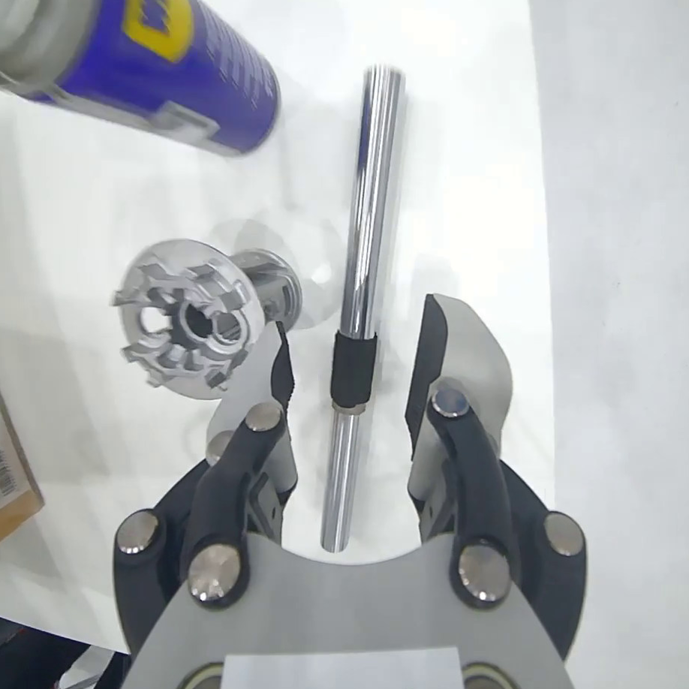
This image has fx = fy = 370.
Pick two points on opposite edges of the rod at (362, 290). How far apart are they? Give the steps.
Physical size ≈ 22.1 cm
Opposite edges: (333, 553), (388, 66)
Size in pixels = √((388 − 333)² + (553 − 66)²) = 490 px
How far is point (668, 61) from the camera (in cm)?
57.2
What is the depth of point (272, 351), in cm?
10.5
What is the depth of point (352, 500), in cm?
18.4
